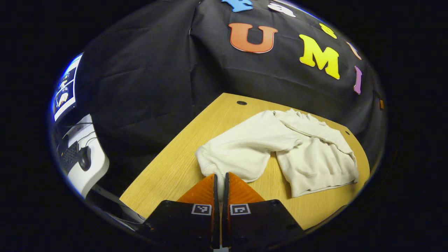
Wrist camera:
Prompt: The surface at (265,92) or the surface at (270,153): which one is farther away from the camera?
Response: The surface at (265,92) lies farther out.

Prompt: The light wooden bench @ (168,171) or the surface at (163,139): which one is farther away from the camera?
Response: The surface at (163,139) lies farther out.

Prompt: The surface at (218,150) or the surface at (252,48): which one is farther away from the camera?
Response: The surface at (252,48) lies farther out.

